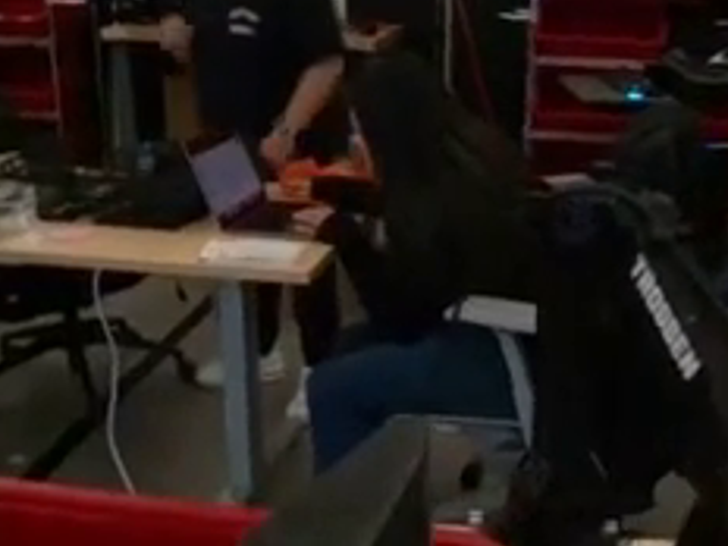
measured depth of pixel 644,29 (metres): 4.62
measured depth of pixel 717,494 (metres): 0.61
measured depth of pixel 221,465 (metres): 2.98
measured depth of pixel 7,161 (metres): 2.72
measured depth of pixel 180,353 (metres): 3.68
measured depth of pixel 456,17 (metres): 5.14
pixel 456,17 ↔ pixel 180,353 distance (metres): 2.42
